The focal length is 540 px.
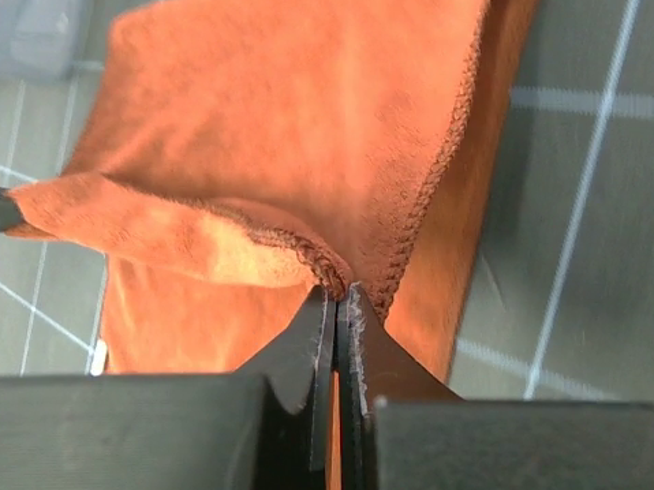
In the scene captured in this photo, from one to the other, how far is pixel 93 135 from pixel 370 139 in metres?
0.22

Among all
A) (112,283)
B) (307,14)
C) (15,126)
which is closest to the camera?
(307,14)

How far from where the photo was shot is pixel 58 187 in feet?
0.95

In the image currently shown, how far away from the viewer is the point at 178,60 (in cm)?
32.9

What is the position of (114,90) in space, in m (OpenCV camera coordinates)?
(-0.143, -0.104, 0.362)

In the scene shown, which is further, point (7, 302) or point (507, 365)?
point (7, 302)

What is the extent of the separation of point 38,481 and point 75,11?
500mm

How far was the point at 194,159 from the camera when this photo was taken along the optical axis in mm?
294

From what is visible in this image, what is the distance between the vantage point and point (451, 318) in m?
0.23

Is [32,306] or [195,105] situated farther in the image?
[32,306]

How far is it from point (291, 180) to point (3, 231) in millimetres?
178

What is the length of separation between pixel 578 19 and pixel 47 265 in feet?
1.47

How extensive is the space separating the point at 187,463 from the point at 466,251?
0.20 m

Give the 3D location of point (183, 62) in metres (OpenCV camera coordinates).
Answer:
(-0.087, -0.111, 0.325)

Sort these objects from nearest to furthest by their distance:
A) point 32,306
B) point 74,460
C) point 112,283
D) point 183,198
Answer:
point 74,460 < point 183,198 < point 112,283 < point 32,306

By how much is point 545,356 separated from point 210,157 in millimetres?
191

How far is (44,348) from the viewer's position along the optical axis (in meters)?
0.47

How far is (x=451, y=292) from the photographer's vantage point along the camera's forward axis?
225mm

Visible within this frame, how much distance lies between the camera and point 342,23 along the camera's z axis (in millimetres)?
248

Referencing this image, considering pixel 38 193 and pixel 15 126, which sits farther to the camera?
pixel 15 126

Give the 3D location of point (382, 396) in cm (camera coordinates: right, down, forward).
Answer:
(0.8, 2.2, 7.7)

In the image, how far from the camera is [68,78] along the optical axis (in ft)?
1.54

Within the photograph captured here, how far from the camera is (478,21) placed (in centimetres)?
19.7
